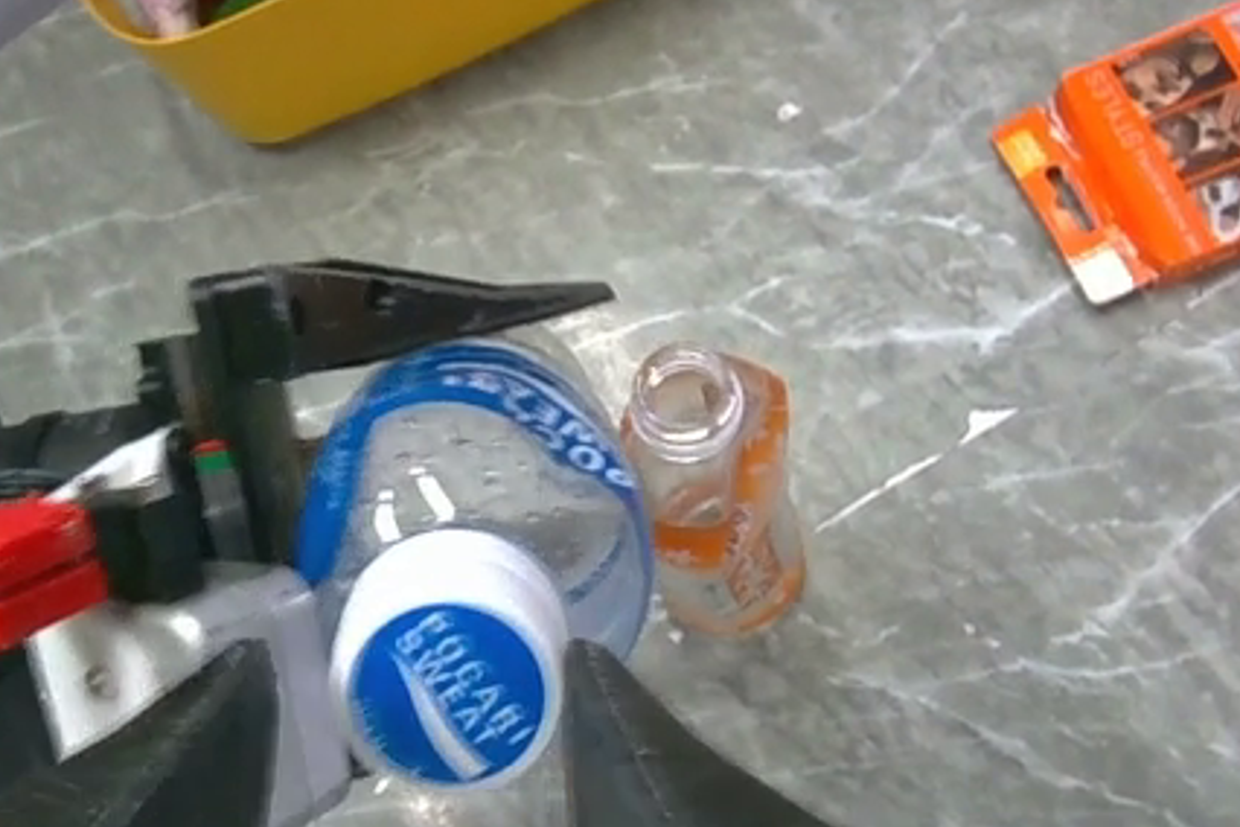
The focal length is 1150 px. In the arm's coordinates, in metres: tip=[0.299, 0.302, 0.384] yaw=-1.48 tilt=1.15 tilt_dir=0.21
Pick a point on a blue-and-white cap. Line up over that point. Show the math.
Blue-and-white cap: at (449, 665)
Spot straight below the gripper: (414, 668)
Error right in the image ≈ 0.007 m
Error up in the image ≈ -0.001 m
Image right, in the arm's axes = (cos(yaw), sin(yaw)) = (cos(-1.48), sin(-1.48)) = (0.091, -0.996)
Image up, in the arm's axes = (-sin(yaw), cos(yaw)) = (0.996, 0.091)
Move = error right * image right + error up * image up = 0.007 * (0.091, -0.996) + (-0.001) * (0.996, 0.091) = (0.000, -0.007) m
Target = tip + move = (0.299, 0.302) + (0.000, -0.007) = (0.299, 0.295) m
Length of the move = sqrt(0.000^2 + (-0.007)^2) = 0.007 m
Lined up already (within 0.02 m)? 0.007 < 0.02, so yes
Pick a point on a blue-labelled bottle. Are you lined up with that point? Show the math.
Blue-labelled bottle: at (493, 461)
Spot straight below the gripper: (414, 668)
Error right in the image ≈ 0.004 m
Error up in the image ≈ 0.036 m
Image right, in the arm's axes = (cos(yaw), sin(yaw)) = (cos(-1.48), sin(-1.48)) = (0.091, -0.996)
Image up, in the arm's axes = (-sin(yaw), cos(yaw)) = (0.996, 0.091)
Move = error right * image right + error up * image up = 0.004 * (0.091, -0.996) + 0.036 * (0.996, 0.091) = (0.036, -0.001) m
Target = tip + move = (0.299, 0.302) + (0.036, -0.001) = (0.335, 0.301) m
Length of the move = sqrt(0.036^2 + (-0.001)^2) = 0.036 m
Lined up (within 0.02 m)? 0.036 >= 0.02, so no
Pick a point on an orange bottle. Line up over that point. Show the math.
Orange bottle: at (717, 499)
Spot straight below the gripper: (414, 668)
Error right in the image ≈ 0.032 m
Error up in the image ≈ 0.072 m
Image right, in the arm's axes = (cos(yaw), sin(yaw)) = (cos(-1.48), sin(-1.48)) = (0.091, -0.996)
Image up, in the arm's axes = (-sin(yaw), cos(yaw)) = (0.996, 0.091)
Move = error right * image right + error up * image up = 0.032 * (0.091, -0.996) + 0.072 * (0.996, 0.091) = (0.075, -0.025) m
Target = tip + move = (0.299, 0.302) + (0.075, -0.025) = (0.374, 0.277) m
Length of the move = sqrt(0.075^2 + (-0.025)^2) = 0.079 m
Lined up already (within 0.02 m)? 0.079 >= 0.02, so no
